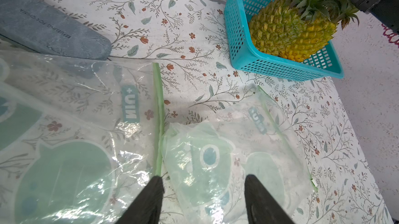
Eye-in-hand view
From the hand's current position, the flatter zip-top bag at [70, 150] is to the left.
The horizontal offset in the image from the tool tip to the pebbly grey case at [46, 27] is 23.3 centimeters left.
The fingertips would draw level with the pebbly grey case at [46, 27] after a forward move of 17.8 centimeters.
